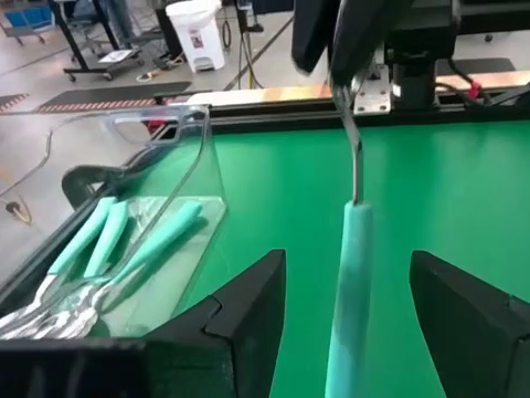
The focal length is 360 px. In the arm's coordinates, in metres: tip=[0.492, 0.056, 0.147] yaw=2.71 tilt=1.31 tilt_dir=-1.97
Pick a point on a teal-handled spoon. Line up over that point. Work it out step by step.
Teal-handled spoon: pixel (349, 275)
Where the gripper would land: (349, 264)
Error right in the picture ≈ -0.001 m
Error up in the picture ≈ -0.006 m
Picture right, in the arm's axes = (cos(yaw), sin(yaw)) = (cos(2.71), sin(2.71)) = (-0.908, 0.418)
Picture up, in the arm's axes = (-sin(yaw), cos(yaw)) = (-0.418, -0.908)
Move = error right * picture right + error up * picture up = -0.001 * (-0.908, 0.418) + (-0.006) * (-0.418, -0.908) = (0.003, 0.005) m
Goal = tip + move = (0.492, 0.056) + (0.003, 0.005) = (0.495, 0.061) m
Distance to move = sqrt(0.003^2 + 0.005^2) = 0.006 m
Lined up already (within 0.02 m)? 0.006 < 0.02, so yes
